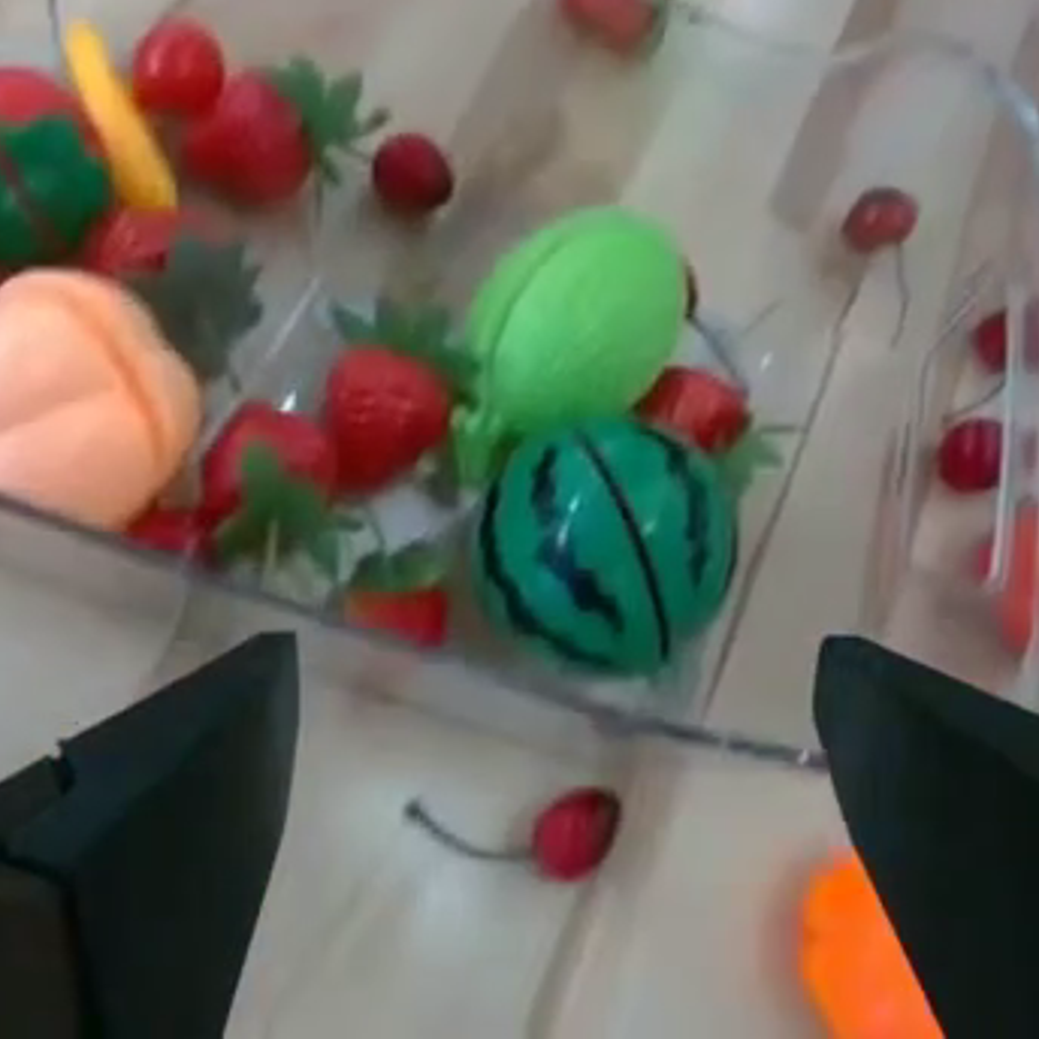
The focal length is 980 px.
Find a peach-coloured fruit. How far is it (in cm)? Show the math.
Position in the image: (58, 397)
Opposite edges: (27, 500), (109, 282)
Span in the image = sqrt((109 - 27)^2 + (500 - 282)^2) = 233 px
Actual span ≈ 4.8 cm
Depth = focal length * actual span / span in the image = 980 * 4.8 / 233 = 20.2 cm
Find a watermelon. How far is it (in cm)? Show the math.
Position in the image: (605, 542)
Opposite edges: (478, 546), (732, 546)
Span in the image = 732 - 478 = 254 px
Actual span ≈ 5.5 cm
Depth = focal length * actual span / span in the image = 980 * 5.5 / 254 = 21.2 cm
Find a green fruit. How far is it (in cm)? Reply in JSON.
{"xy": [572, 318], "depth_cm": 23.8}
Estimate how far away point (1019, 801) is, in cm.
7.3
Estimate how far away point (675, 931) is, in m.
0.243
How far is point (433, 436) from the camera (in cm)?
24.1
